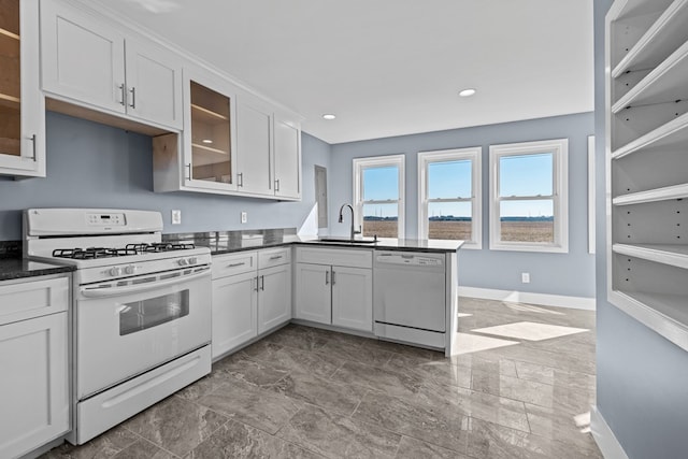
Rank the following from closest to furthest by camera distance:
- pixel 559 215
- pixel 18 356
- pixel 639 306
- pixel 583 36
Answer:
pixel 639 306 → pixel 18 356 → pixel 583 36 → pixel 559 215

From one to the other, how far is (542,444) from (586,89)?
3.23 meters

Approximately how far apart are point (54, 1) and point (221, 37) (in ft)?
2.90

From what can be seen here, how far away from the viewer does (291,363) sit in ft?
8.00

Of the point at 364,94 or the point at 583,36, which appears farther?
the point at 364,94

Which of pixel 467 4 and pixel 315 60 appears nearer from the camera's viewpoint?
pixel 467 4

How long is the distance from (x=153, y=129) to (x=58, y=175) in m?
0.66

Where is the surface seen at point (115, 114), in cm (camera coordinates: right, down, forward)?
(-146, -73, 197)

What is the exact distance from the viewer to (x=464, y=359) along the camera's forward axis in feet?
8.20

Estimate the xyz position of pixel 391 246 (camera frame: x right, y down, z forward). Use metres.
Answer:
(0.43, 0.15, 2.79)

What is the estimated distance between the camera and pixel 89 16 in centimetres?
182

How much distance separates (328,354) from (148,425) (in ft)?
4.28

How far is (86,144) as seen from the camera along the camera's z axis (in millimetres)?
2117

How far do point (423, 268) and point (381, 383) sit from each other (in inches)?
38.4

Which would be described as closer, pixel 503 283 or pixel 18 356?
pixel 18 356

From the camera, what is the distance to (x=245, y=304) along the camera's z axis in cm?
265

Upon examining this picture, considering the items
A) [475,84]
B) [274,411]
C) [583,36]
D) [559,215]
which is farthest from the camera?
[559,215]

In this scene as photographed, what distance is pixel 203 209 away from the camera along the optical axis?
9.64 feet

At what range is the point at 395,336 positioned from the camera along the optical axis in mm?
2789

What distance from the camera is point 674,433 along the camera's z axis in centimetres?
103

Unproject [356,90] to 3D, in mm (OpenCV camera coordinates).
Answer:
(125, -1401, 3127)

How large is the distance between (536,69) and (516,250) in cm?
228

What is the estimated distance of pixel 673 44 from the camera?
3.38 feet
